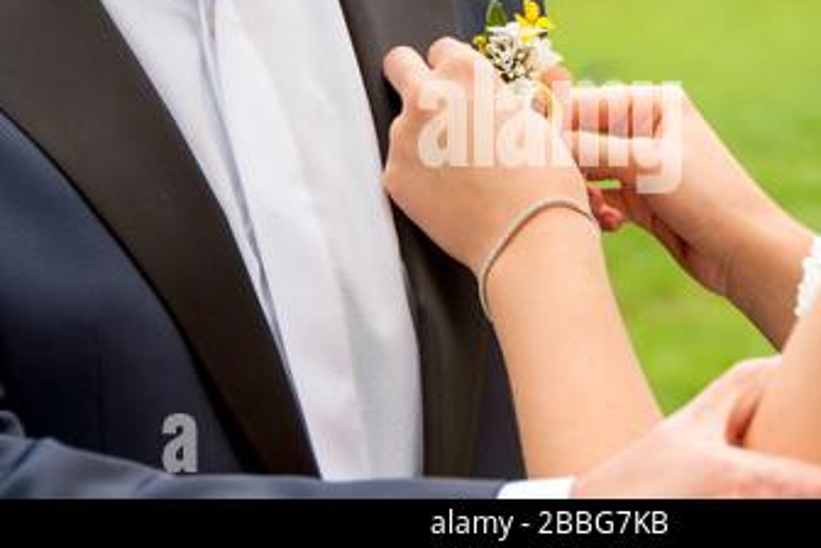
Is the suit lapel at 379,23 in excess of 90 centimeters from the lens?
Yes
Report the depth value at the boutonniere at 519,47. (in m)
1.415 meters
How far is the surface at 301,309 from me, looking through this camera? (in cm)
135.3 centimeters
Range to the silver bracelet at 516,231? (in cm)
129.5 centimeters
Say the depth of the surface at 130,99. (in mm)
1312 millimeters
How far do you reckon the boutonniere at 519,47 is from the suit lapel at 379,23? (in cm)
7.8 centimeters
